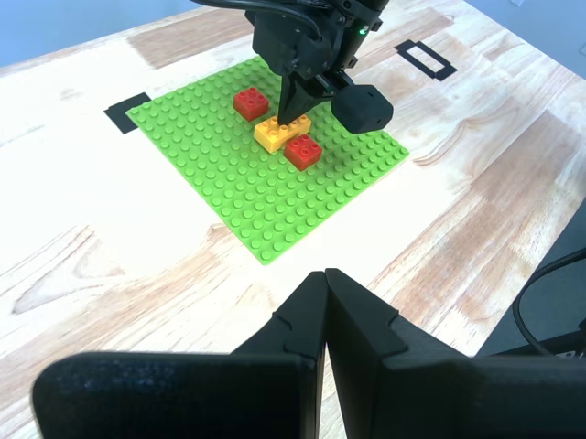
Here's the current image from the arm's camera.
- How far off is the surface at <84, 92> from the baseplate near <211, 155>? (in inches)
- About 7.0 inches, straight-line.
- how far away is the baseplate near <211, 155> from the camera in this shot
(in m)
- 0.410 metres or so.
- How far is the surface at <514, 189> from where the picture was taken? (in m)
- Depth: 0.475 metres.
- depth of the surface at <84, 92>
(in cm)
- Roughly 43.0 centimetres from the viewpoint.
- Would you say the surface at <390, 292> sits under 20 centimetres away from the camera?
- no
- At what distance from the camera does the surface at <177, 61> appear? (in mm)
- Close to 486 millimetres.
